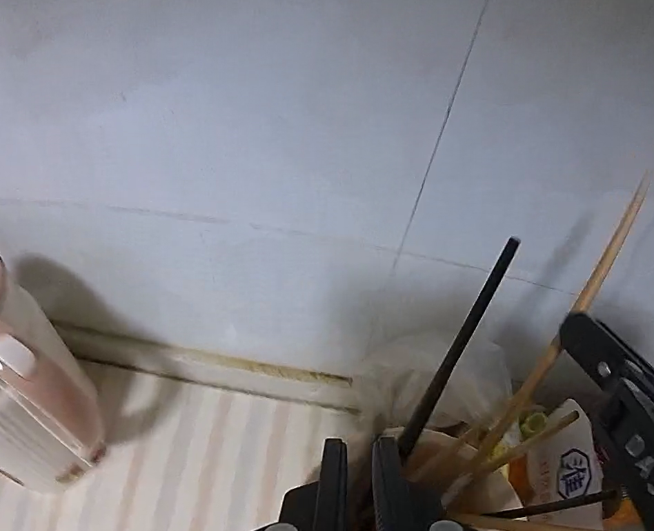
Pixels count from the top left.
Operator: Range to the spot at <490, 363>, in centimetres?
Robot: 30.7cm
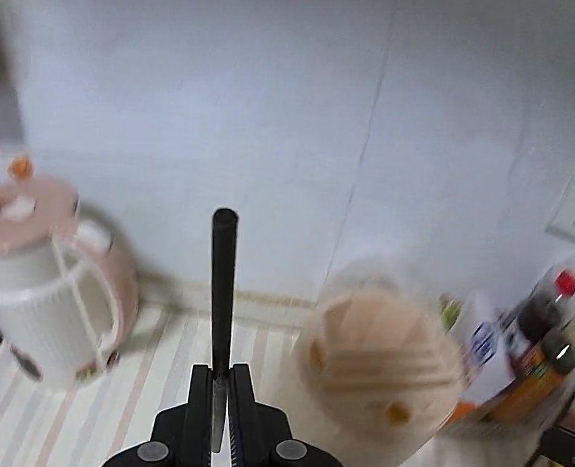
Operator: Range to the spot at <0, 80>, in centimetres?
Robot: 29.6cm
